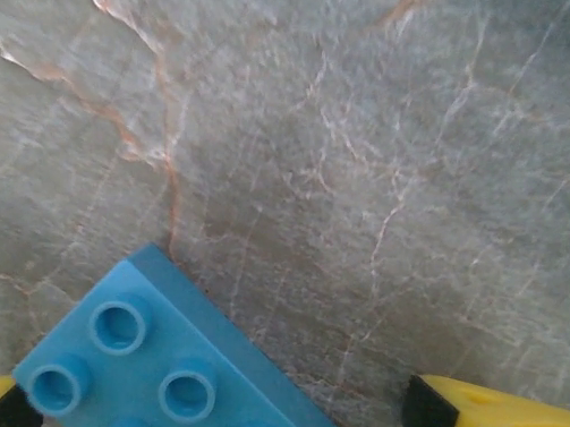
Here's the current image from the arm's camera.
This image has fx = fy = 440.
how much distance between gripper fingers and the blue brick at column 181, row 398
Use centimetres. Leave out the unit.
1.9
